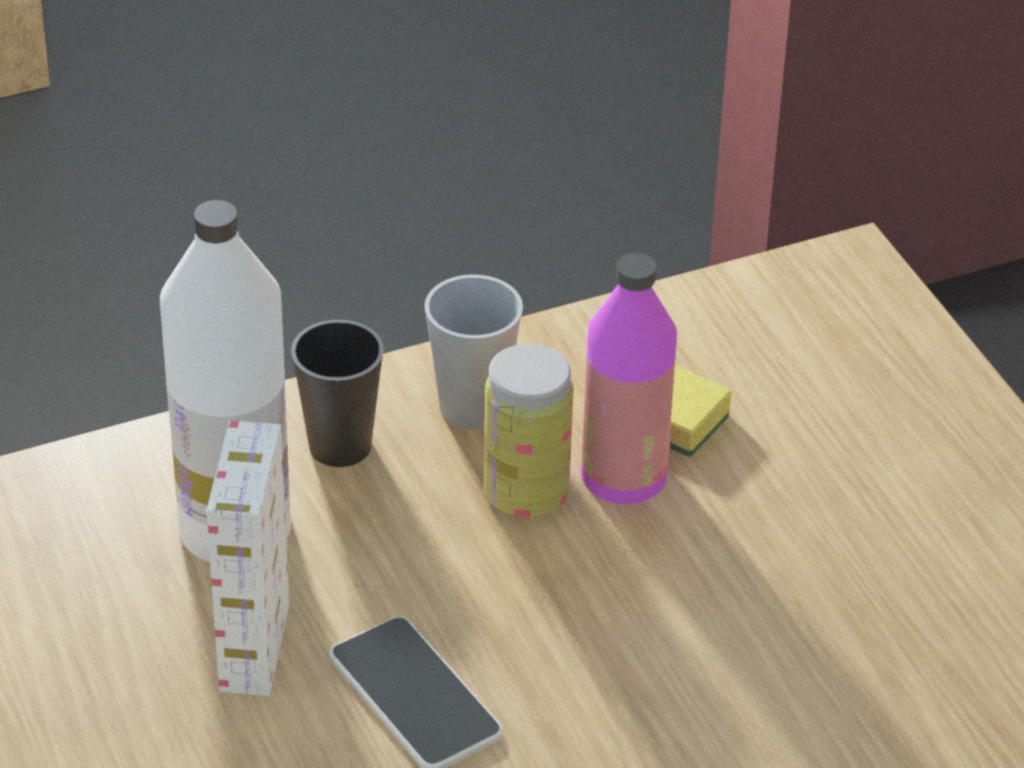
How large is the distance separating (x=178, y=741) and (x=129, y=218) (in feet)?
6.65

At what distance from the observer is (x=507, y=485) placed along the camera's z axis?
228.3 cm

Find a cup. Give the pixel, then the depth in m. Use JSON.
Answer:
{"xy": [469, 341], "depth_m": 2.307}

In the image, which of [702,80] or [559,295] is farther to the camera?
[702,80]

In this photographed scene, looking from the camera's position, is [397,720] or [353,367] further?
[353,367]

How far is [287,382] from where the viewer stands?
242.2 centimetres

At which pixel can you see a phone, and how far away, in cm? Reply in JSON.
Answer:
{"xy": [416, 693], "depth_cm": 215.6}

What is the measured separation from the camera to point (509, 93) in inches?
169.64

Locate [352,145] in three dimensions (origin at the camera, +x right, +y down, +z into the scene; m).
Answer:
(-0.229, -0.342, 4.208)

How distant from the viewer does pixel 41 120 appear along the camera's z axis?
423.9 cm

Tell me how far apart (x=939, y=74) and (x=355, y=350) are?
5.264 feet

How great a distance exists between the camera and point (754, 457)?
7.758 ft

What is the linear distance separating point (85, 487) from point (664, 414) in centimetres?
46.2

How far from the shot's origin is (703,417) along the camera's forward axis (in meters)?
2.36

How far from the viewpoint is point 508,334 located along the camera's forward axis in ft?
7.61

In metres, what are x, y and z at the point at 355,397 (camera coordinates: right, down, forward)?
(-0.122, 0.011, 2.290)

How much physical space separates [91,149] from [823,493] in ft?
6.83

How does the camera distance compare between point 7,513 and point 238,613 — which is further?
point 7,513

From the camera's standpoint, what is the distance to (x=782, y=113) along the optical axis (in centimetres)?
367.5
